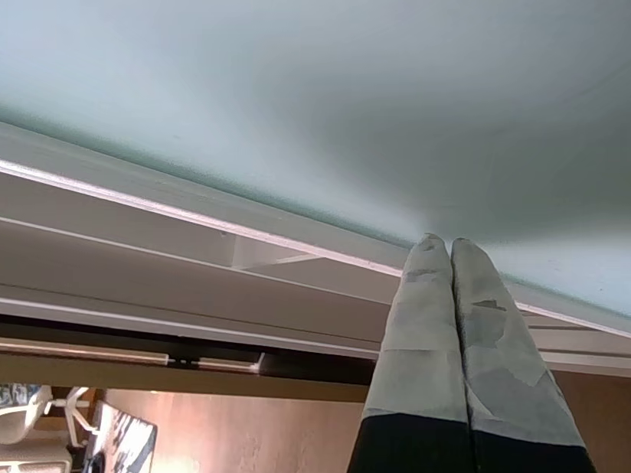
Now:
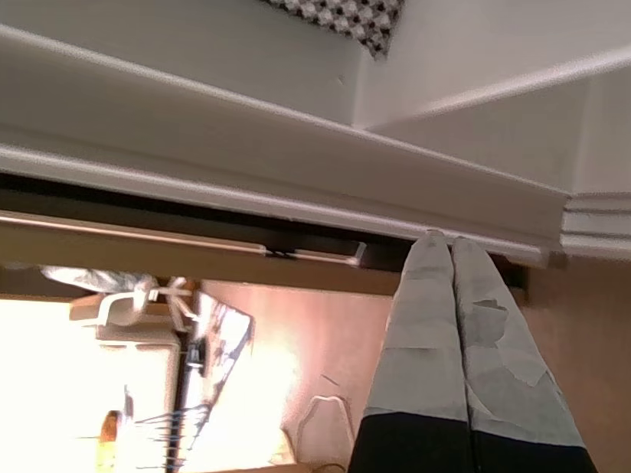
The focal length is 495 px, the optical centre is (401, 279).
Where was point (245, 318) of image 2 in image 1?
[148, 428]
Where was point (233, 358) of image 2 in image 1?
[132, 471]
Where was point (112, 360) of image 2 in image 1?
out of view
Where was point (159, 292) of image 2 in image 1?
[54, 405]
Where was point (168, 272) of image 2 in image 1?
[72, 383]
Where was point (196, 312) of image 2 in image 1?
[95, 425]
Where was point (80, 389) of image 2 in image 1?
out of view
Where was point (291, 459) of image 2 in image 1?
out of view
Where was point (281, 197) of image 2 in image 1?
[173, 321]
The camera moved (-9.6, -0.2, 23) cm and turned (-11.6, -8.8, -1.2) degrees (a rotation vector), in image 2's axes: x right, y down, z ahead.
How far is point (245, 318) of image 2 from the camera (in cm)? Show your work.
Same point in image 1: (148, 428)
Lens distortion: small
Without the rotation = (148, 428) rotated by (11.6, 8.8, 1.2) degrees = (243, 314)
Disparity in y = 314 - 318 = -4 px, too small to triangulate
Estimated depth ~ 263.7 cm
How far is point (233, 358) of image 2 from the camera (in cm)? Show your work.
Same point in image 1: (132, 471)
Lens distortion: small
Without the rotation = (132, 471) rotated by (11.6, 8.8, 1.2) degrees = (232, 350)
Disparity in y = 350 - 358 = -8 px, too small to triangulate
Estimated depth ~ 270.9 cm
